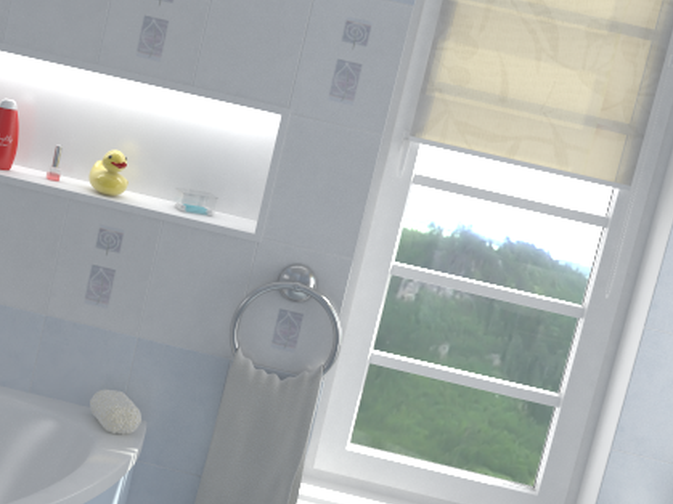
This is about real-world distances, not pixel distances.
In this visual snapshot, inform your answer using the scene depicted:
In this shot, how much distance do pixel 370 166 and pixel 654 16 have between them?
2.77 ft

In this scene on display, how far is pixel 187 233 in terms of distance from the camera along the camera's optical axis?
370cm

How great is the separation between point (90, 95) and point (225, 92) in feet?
1.41

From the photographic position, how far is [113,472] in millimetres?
3362

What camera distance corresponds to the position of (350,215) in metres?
3.68

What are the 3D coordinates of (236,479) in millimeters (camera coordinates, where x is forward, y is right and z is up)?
(3743, -262, -594)

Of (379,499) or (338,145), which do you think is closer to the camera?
(338,145)

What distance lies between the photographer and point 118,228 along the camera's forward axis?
369 cm

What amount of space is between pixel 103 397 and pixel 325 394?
66 centimetres

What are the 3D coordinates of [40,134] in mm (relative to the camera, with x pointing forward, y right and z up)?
(3844, -809, 323)

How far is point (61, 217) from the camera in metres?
3.69

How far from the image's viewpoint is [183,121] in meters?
3.84

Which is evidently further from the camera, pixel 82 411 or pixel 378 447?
pixel 378 447

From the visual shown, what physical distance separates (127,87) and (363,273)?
0.82 metres

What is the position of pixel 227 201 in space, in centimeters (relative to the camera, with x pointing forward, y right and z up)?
(387, -30, 14)

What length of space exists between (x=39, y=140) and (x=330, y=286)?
0.90 metres

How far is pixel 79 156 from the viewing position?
3.86 meters

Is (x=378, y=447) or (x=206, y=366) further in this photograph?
(x=378, y=447)

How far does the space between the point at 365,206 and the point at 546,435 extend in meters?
0.86

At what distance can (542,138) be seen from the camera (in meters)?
3.82

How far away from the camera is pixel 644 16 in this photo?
3760mm
